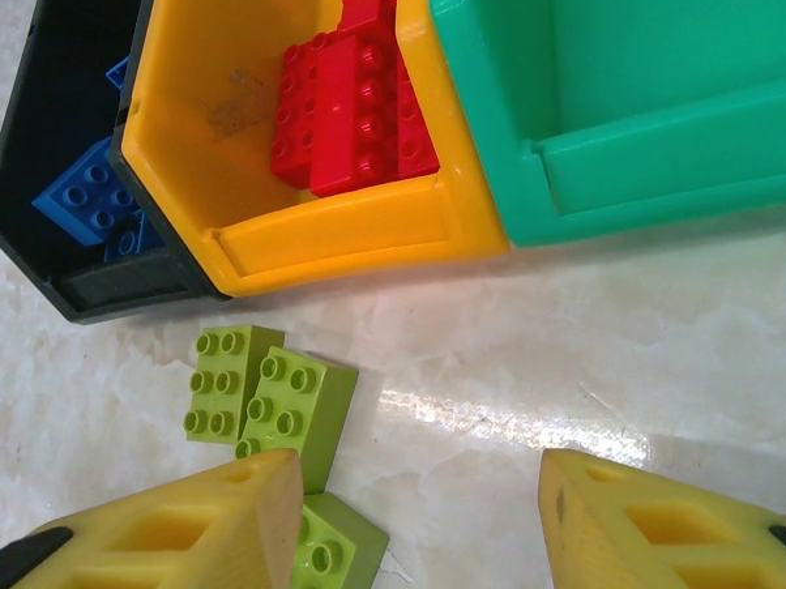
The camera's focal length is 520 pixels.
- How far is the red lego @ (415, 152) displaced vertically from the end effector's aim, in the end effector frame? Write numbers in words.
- Up by three centimetres.
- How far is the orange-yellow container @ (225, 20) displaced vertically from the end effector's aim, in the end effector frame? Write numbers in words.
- Up by eight centimetres.
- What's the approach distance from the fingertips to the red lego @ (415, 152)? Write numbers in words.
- Eleven centimetres.
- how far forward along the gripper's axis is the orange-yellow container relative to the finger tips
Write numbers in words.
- Seventeen centimetres.
